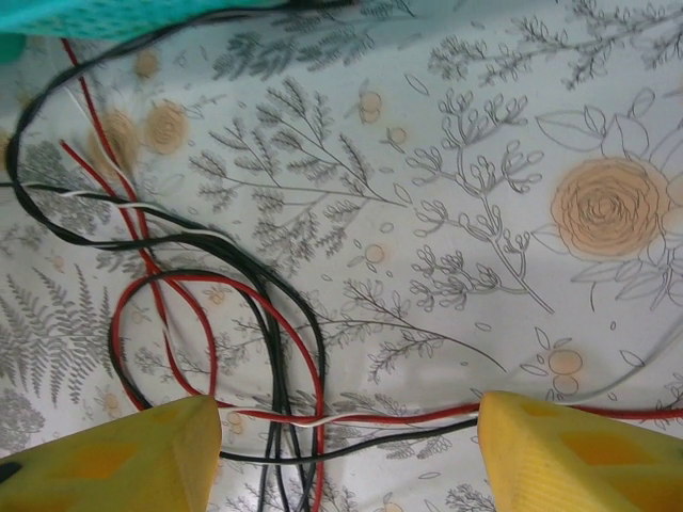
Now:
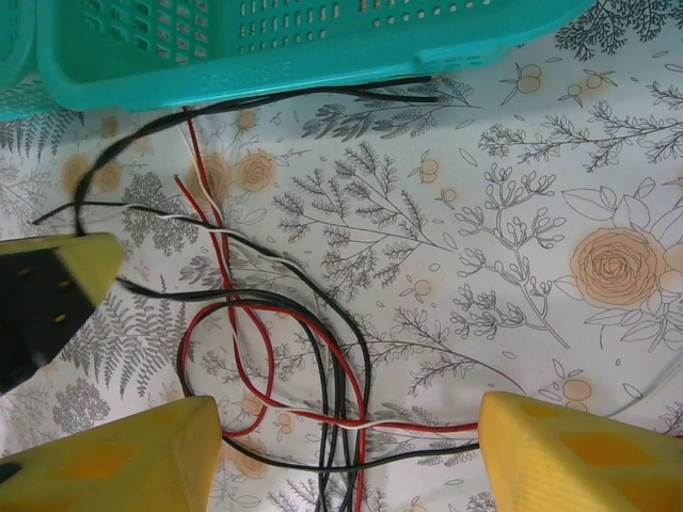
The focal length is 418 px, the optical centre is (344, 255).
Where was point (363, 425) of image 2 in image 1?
[322, 420]
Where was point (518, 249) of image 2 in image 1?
[486, 196]
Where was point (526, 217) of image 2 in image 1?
[494, 154]
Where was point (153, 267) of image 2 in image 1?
[65, 255]
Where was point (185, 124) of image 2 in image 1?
[75, 77]
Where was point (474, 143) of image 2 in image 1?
[423, 65]
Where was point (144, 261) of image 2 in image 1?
[55, 250]
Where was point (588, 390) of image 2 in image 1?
[579, 362]
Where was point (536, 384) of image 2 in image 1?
[516, 359]
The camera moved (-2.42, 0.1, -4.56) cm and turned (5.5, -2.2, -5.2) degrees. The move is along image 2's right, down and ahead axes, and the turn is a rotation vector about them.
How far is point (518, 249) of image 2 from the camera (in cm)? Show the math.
Match in image 1: (486, 196)
Lens distortion: small
Without the rotation = (486, 196) rotated by (-5.5, 2.2, 5.2) degrees = (506, 250)
Shift in x = 506 - 518 = -12 px
Pixels from centre = 506 - 344 = 162 px
Depth = (focal length * move right - pixels from centre * move ahead) / shift = (418 * (-2.42) - 162 * (-4.56)) / (-12) = (-1011.56 - (-738.72)) / (-12) = -272.84 / (-12) = 22.7 cm
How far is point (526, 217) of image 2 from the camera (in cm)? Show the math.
Match in image 1: (494, 154)
Lens distortion: small
Without the rotation = (494, 154) rotated by (-5.5, 2.2, 5.2) degrees = (516, 209)
Shift in x = 516 - 526 = -10 px
Pixels from centre = 516 - 344 = 172 px
Depth = (focal length * move right - pixels from centre * move ahead) / shift = (418 * (-2.42) - 172 * (-4.56)) / (-10) = (-1011.56 - (-784.32)) / (-10) = -227.24 / (-10) = 22.7 cm
